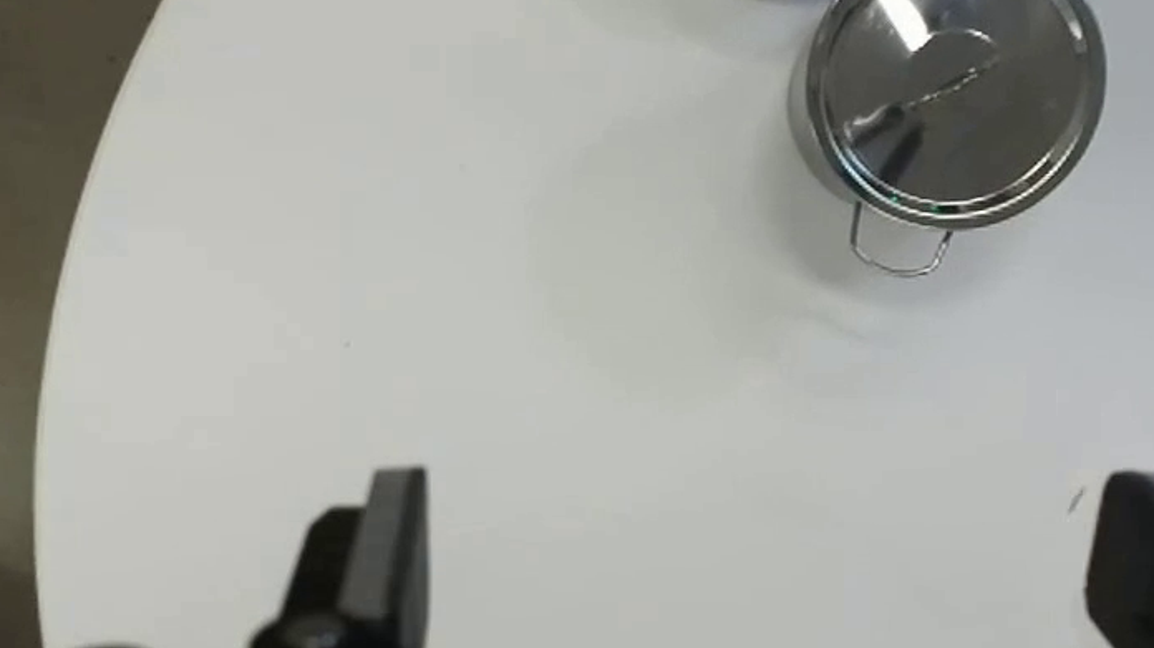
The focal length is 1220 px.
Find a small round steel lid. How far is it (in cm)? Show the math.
Position in the image: (957, 63)
Endpoints: (818, 137), (1096, 24)
Size in the image = √((1096 − 818)² + (137 − 24)²) = 300 px
Actual size ≈ 9.6 cm
Depth = focal length × actual size / size in the image = 1220 × 9.6 / 300 = 39.0 cm
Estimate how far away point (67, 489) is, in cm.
52.5
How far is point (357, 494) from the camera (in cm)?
51.3
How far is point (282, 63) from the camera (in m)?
0.500
